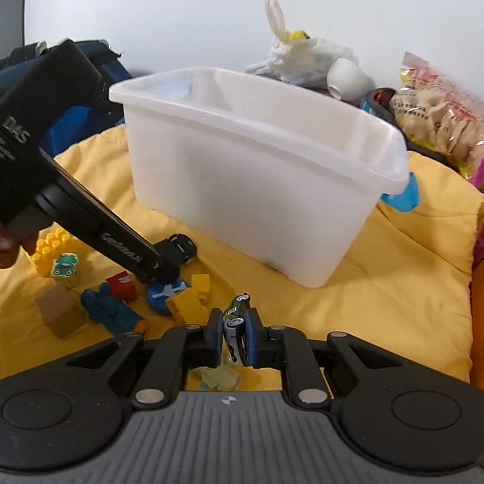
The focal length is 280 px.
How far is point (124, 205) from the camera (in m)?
0.27
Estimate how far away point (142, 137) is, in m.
0.22
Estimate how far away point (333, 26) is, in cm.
41.5
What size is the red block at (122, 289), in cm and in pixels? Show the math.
Physical size ≈ 2.5 cm
Edge pixels: (116, 274), (129, 303)
Size in the image = √((129 - 116)² + (303 - 274)²) = 32 px
